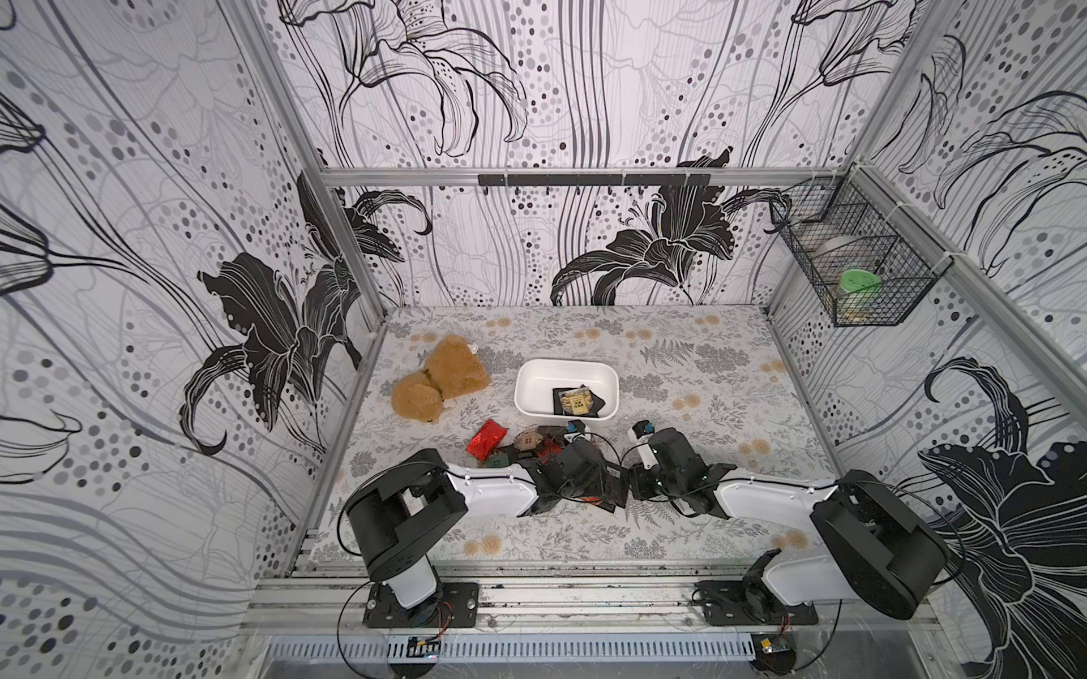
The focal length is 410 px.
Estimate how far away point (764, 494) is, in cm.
56.0
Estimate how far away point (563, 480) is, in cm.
68.2
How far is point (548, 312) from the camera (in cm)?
123.6
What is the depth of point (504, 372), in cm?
109.7
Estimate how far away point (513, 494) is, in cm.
59.2
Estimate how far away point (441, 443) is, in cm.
96.7
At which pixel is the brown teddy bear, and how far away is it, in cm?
(454, 368), 97.1 cm
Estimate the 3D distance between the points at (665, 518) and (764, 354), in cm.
56.0
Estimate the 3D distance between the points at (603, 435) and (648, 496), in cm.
19.9
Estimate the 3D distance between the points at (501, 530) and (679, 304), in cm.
81.8
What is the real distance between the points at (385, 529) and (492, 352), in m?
0.710
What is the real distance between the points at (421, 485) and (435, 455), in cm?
4.1
